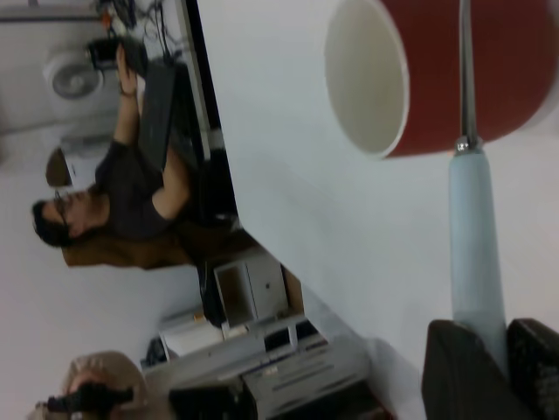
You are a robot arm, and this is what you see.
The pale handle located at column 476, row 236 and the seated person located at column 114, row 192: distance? 210 centimeters
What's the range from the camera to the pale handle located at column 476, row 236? 13 centimeters
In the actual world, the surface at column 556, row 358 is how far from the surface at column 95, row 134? 305 centimeters
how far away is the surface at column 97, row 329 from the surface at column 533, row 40 326 centimeters
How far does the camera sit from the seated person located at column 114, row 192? 211 centimeters
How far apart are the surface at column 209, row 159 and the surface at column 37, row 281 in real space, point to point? 210 centimeters
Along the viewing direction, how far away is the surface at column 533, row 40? 23 centimeters
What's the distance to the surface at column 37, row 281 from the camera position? 298 centimeters
